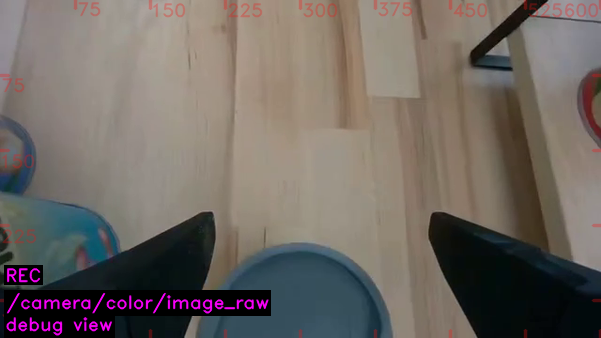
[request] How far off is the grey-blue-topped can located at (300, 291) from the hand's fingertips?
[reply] 1.0 in.
